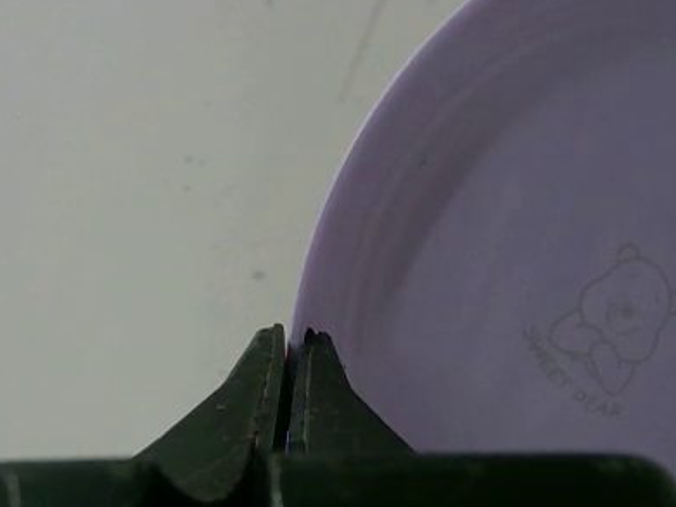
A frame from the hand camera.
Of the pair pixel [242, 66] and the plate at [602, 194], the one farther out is pixel [242, 66].
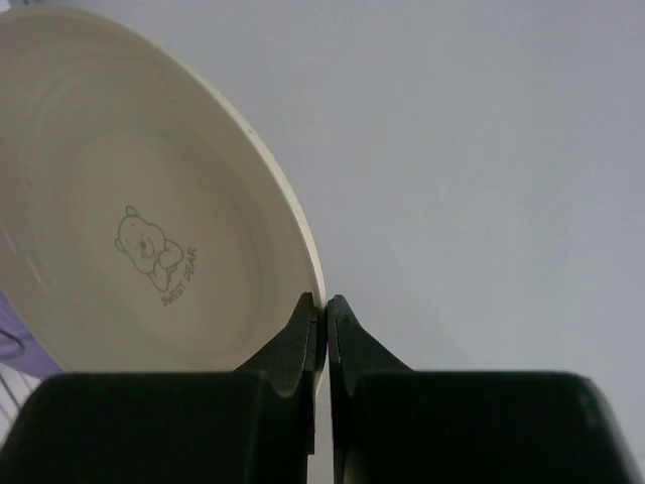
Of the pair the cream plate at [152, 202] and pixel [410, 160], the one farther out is pixel [410, 160].
